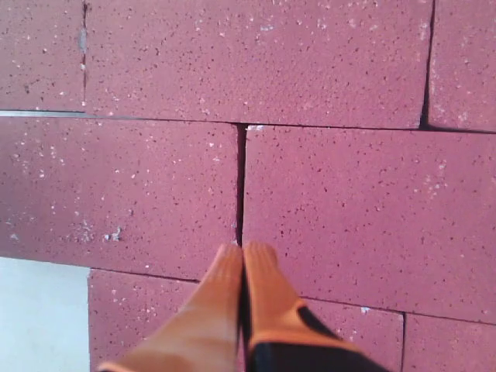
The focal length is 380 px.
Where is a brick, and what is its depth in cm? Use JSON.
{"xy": [377, 218], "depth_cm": 25.2}
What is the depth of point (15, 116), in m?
0.31
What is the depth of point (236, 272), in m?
0.10
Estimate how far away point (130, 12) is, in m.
0.28
